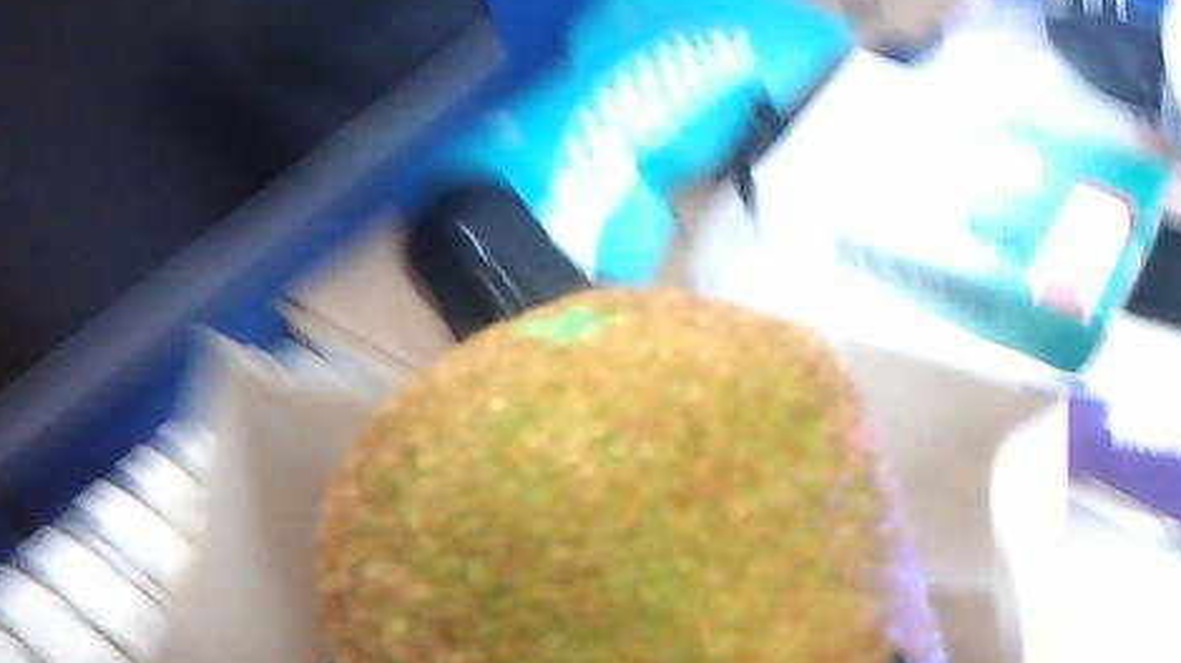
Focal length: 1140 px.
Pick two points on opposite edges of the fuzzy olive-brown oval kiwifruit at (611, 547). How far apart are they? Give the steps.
Real size ≈ 4.3 cm
Edge pixels: (320, 547), (890, 547)
Apparent size = 890 − 320 = 570 px
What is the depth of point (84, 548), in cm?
44.8
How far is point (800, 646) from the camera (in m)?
0.081
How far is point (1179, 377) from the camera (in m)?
0.488
